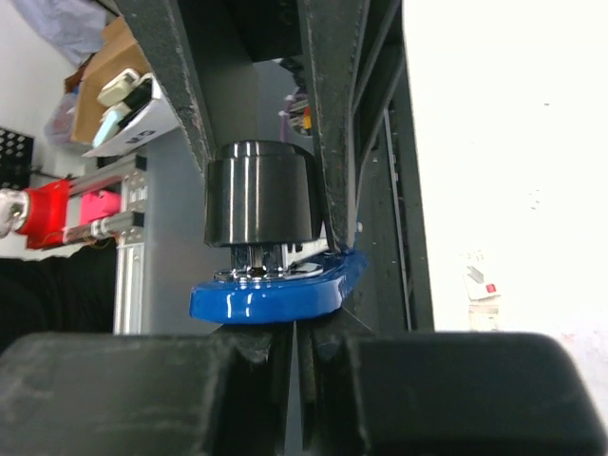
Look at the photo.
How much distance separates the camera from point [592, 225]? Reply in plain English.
Its depth is about 36.1 cm.
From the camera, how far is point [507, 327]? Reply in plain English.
That's 38.5 cm.
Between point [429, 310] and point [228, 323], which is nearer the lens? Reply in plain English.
Should be point [228, 323].
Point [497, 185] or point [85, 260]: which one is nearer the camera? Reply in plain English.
Point [497, 185] is nearer the lens.
